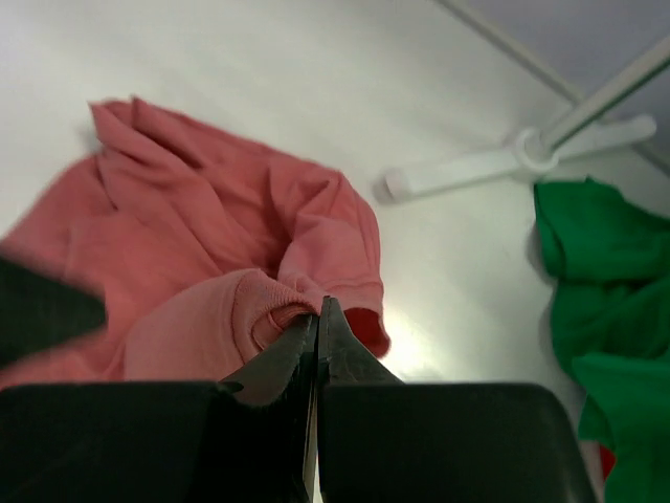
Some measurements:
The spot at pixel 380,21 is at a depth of 51.4 cm.
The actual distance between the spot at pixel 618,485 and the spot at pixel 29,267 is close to 29.9 cm.
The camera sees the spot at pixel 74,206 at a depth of 35.3 cm.
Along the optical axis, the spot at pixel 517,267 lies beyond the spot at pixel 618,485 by 21.0 cm.
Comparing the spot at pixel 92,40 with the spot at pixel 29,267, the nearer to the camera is the spot at pixel 29,267.
